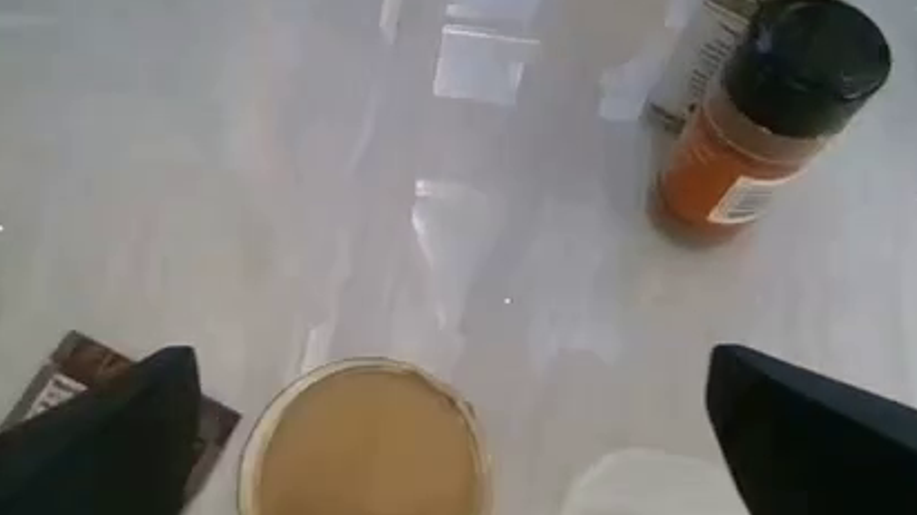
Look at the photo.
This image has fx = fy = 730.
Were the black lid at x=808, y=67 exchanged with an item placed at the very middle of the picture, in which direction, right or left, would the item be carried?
right
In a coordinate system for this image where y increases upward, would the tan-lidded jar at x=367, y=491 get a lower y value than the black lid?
yes
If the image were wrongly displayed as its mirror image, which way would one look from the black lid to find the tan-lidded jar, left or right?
right
